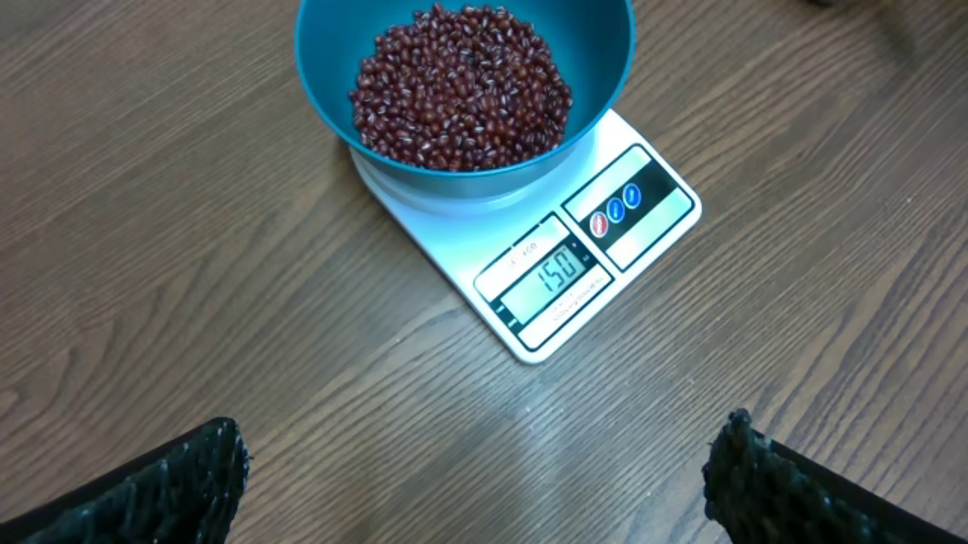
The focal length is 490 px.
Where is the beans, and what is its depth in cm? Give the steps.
Location: (460, 83)
Edge pixels: (356, 85), (571, 92)
Size in pixels = √((571 − 356)² + (92 − 85)²) = 215 px
Real size ≈ 12.7 cm
Depth = focal length × real size ÷ size in pixels = 490 × 12.7 ÷ 215 = 28.9 cm
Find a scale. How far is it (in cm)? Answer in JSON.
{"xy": [583, 241], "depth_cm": 29.6}
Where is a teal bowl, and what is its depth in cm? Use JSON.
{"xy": [607, 44], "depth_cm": 26.2}
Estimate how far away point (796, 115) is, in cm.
34.1
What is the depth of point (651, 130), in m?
0.339
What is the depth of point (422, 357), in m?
0.295
